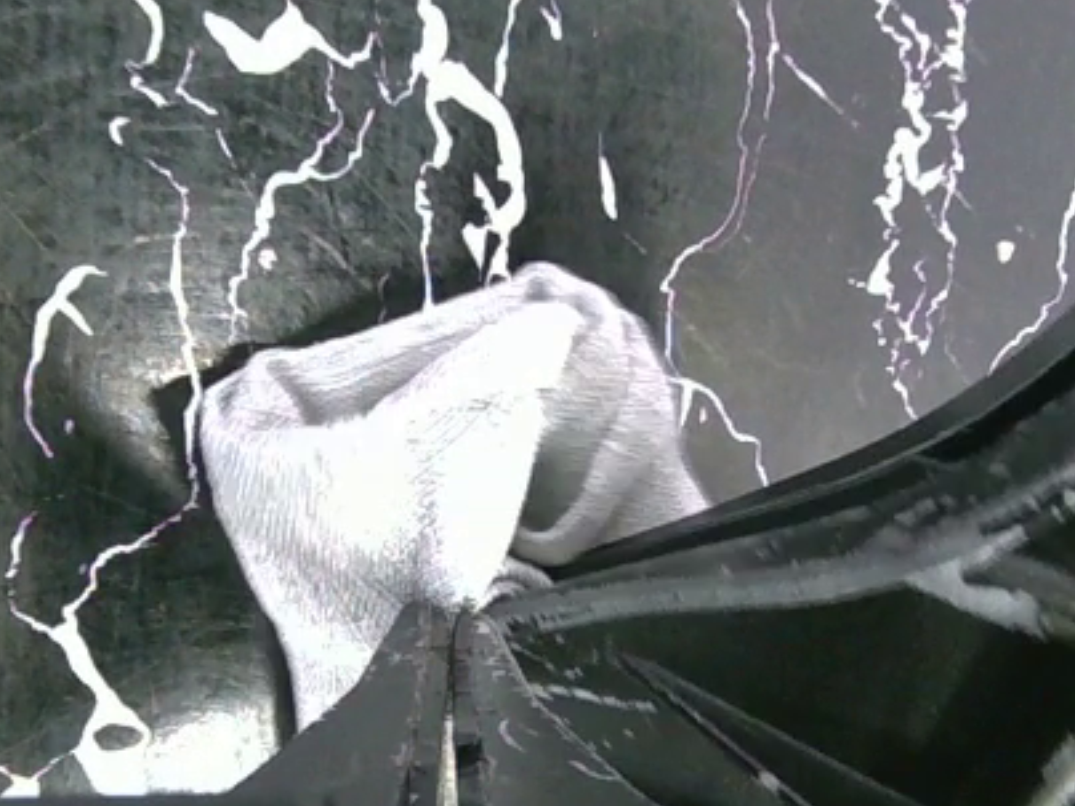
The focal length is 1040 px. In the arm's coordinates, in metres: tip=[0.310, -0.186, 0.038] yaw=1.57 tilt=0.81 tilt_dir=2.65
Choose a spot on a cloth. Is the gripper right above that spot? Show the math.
Cloth: pixel (419, 456)
Spot straight below the gripper: (383, 591)
Gap right in the image ≈ -0.005 m, ignoring height (the point only appears right of the landing spot because of the viewpoint)
Gap up in the image ≈ 0.027 m
Image right, in the arm's axes = (cos(yaw), sin(yaw)) = (cos(1.57), sin(1.57)) = (0.001, 1.000)
Image up, in the arm's axes = (-sin(yaw), cos(yaw)) = (-1.000, 0.001)
Move = gap right · image right + gap up · image up = -0.005 · (0.001, 1.000) + 0.027 · (-1.000, 0.001) = (-0.027, -0.005) m
Target = tip + move = (0.310, -0.186) + (-0.027, -0.005) = (0.283, -0.191) m
Length of the move = √((-0.027)² + (-0.005)²) = 0.027 m
Lined up (within 0.02 m)? 0.027 ≥ 0.02, so no
